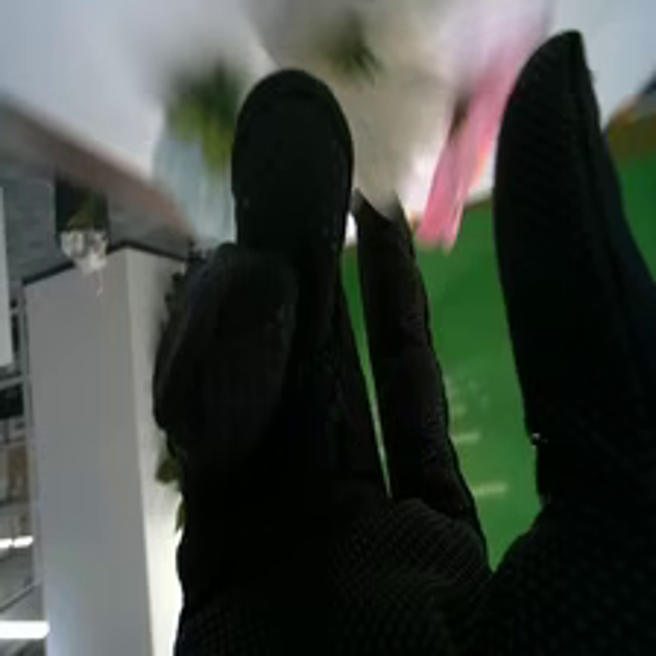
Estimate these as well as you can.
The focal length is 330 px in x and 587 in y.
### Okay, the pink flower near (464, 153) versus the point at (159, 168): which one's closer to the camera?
the point at (159, 168)

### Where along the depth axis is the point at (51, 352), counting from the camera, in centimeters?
271.8 cm

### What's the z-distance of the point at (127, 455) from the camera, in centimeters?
259.2 cm

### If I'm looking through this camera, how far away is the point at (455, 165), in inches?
7.5 in

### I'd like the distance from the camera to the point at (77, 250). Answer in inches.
65.1 in

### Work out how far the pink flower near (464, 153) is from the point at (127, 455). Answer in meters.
3.003 m

